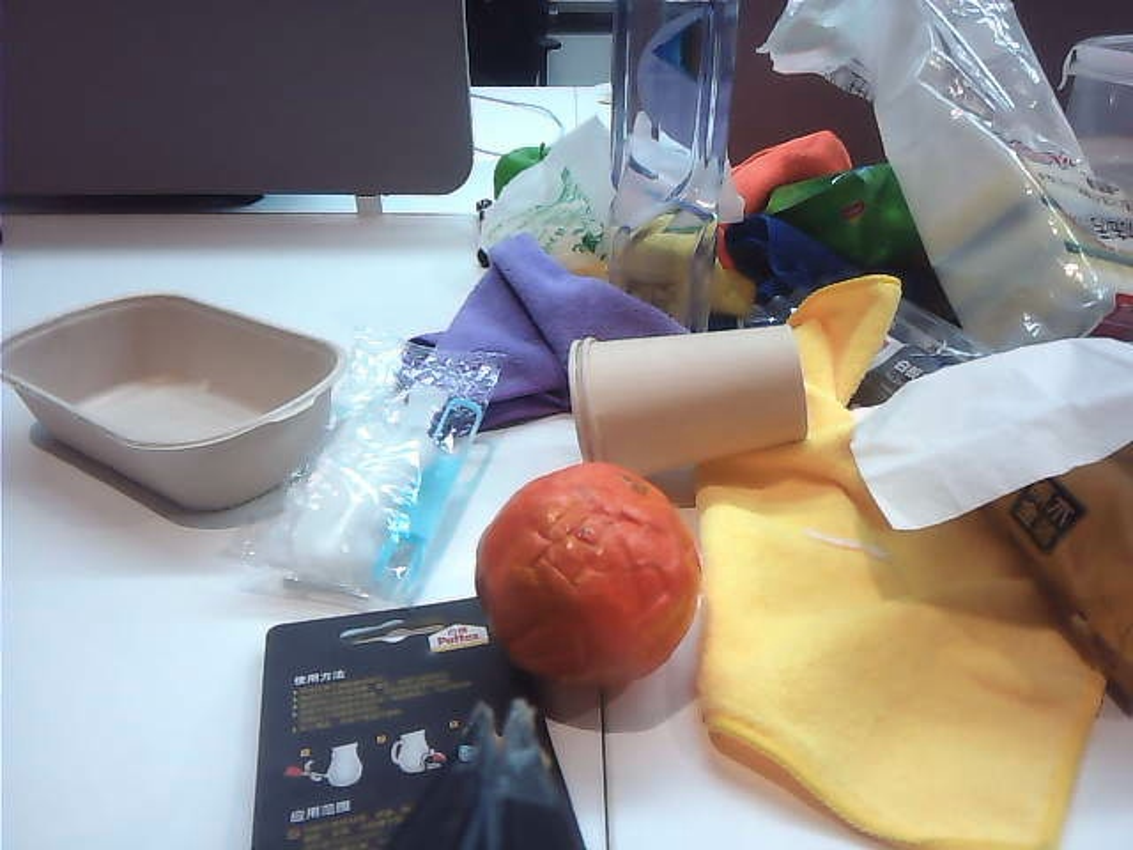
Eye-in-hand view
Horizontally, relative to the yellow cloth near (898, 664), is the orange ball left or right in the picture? Left
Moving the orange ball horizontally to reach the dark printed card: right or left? Left
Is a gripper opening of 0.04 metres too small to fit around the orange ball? Yes
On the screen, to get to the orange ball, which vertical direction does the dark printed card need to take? Up
